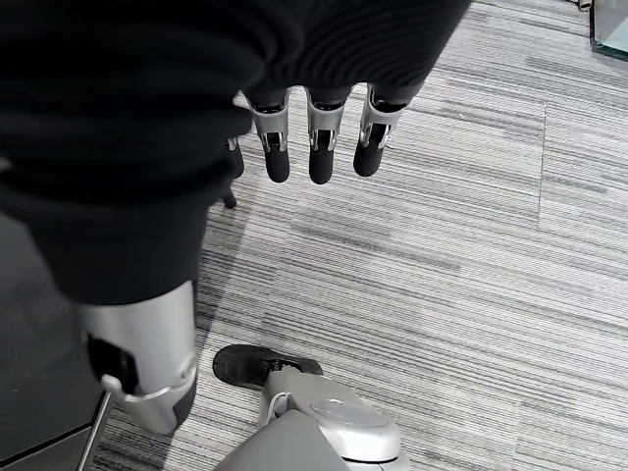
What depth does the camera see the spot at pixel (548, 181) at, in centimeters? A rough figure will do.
Roughly 62 cm
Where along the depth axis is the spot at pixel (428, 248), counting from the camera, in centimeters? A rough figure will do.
Roughly 59 cm
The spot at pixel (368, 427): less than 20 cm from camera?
No
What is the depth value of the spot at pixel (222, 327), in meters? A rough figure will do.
Roughly 0.57 m
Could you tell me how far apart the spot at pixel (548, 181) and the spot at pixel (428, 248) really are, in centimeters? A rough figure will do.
Roughly 29 cm
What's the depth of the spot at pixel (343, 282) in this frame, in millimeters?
Roughly 580 mm
